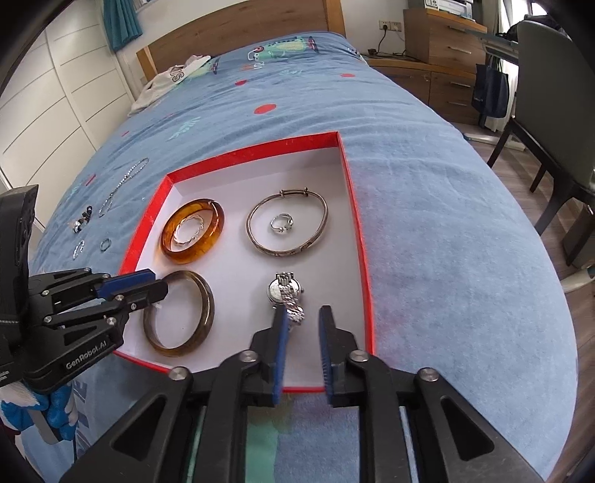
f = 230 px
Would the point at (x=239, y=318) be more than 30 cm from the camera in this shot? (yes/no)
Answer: no
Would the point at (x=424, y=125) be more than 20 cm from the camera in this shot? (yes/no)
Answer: yes
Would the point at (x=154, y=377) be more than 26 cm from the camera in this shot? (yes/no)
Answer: no
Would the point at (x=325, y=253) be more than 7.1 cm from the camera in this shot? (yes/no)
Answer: yes
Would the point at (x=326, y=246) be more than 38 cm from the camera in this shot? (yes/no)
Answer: no
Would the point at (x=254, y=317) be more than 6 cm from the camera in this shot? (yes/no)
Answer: yes
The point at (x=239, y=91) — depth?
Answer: 50.7 cm
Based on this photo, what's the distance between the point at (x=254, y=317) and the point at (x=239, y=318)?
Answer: 1.2 cm
